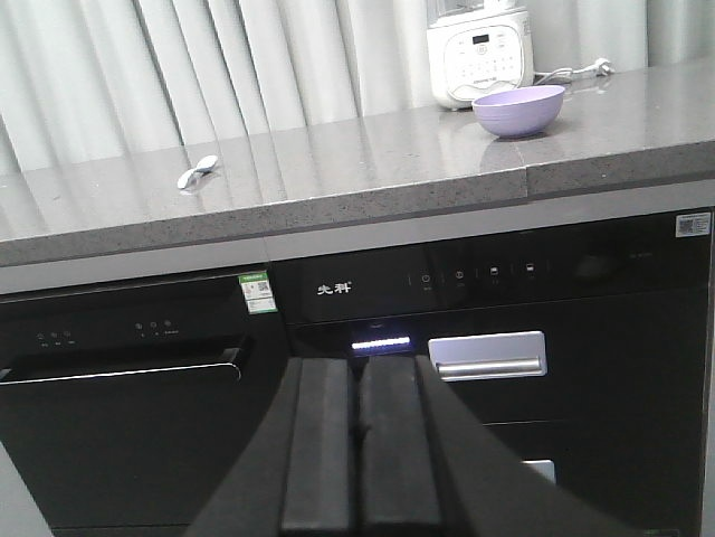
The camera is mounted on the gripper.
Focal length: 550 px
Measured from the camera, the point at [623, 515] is 0.89 m away.
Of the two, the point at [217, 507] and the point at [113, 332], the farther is the point at [113, 332].
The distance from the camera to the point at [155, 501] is 1.00 m.
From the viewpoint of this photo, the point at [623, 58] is 1.20 m away.
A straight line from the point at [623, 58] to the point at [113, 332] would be 1.14 m long.
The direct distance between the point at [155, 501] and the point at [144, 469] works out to 0.08 m.
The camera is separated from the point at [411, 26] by 1.23 m.
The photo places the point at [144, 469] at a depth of 0.98 m.
